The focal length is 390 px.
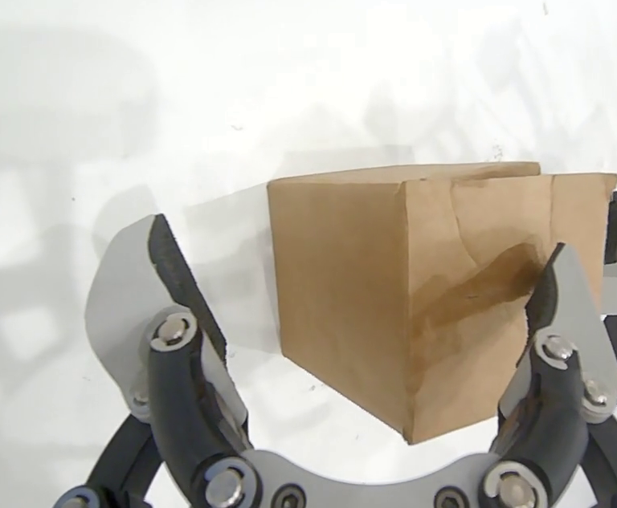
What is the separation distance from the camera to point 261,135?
16.1cm

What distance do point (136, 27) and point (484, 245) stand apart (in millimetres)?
133

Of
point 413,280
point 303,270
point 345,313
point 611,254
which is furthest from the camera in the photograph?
point 611,254

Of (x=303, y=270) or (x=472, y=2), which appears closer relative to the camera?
(x=303, y=270)

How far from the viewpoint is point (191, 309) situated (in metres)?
0.095

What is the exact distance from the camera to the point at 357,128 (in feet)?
0.612

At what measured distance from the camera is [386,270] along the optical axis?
104 millimetres

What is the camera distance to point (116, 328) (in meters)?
0.087

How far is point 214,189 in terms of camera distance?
0.155m

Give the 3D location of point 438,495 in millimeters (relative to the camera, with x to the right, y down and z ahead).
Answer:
(21, 39, 60)

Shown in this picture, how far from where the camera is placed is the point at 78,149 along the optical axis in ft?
0.425

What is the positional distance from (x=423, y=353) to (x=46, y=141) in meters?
0.130

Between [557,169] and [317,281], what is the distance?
0.939 feet

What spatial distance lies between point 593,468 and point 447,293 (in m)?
0.051

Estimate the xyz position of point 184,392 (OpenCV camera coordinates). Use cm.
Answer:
(-2.3, 2.6, 7.7)

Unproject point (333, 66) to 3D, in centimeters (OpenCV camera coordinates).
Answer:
(1.1, -8.7, 17.4)

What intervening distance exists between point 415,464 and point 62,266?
23.5 cm

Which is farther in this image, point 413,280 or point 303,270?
point 303,270

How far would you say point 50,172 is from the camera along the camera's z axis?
4.98 inches

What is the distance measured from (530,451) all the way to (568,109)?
0.349 meters

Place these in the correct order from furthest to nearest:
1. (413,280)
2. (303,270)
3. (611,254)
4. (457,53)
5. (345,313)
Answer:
(457,53)
(611,254)
(303,270)
(345,313)
(413,280)

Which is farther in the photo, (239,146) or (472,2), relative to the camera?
(472,2)

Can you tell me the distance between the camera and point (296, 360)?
168 mm
